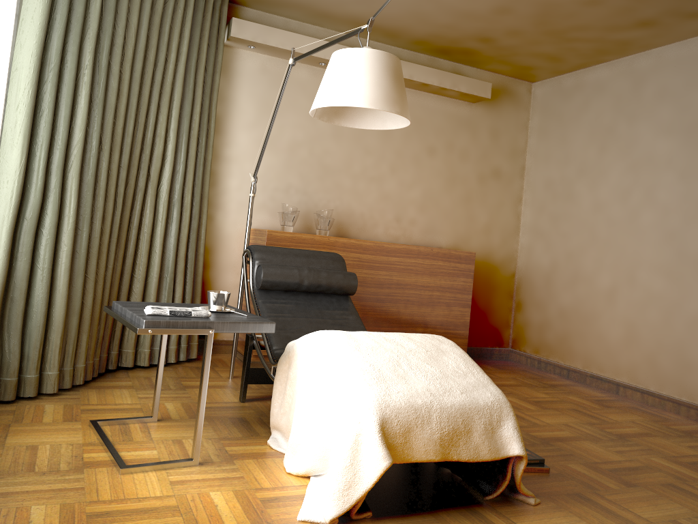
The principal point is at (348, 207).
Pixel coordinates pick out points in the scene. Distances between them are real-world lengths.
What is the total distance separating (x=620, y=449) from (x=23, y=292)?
291 cm

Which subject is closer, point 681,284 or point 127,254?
point 127,254

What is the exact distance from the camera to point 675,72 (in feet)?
13.6

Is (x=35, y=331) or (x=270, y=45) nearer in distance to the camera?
(x=35, y=331)

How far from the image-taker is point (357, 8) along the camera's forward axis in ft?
13.6

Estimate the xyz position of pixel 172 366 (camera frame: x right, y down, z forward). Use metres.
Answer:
(-1.08, 0.97, 3.69)

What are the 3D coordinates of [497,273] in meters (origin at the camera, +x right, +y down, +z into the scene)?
(1.30, 0.58, 5.26)

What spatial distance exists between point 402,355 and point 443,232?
9.39 feet

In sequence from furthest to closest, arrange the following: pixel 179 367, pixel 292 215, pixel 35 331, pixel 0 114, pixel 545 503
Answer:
pixel 292 215 > pixel 179 367 > pixel 35 331 > pixel 0 114 > pixel 545 503

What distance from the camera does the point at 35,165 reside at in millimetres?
2703

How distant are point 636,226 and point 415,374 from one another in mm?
2836

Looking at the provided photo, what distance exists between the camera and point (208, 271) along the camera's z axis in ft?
13.8

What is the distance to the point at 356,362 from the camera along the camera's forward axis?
2113 mm

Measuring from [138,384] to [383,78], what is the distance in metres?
2.07

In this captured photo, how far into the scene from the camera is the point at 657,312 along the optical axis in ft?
13.3

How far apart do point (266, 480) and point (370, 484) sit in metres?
0.47

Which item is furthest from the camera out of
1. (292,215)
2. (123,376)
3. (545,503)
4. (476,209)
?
(476,209)

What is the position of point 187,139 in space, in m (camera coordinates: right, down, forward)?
(-1.01, -0.42, 3.74)

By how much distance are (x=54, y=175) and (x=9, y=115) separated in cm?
32

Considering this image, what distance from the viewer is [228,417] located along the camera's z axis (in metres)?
2.79

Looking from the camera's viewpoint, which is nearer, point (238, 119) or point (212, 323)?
point (212, 323)

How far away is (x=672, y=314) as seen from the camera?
3948mm

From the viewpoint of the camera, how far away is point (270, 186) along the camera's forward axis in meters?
4.40
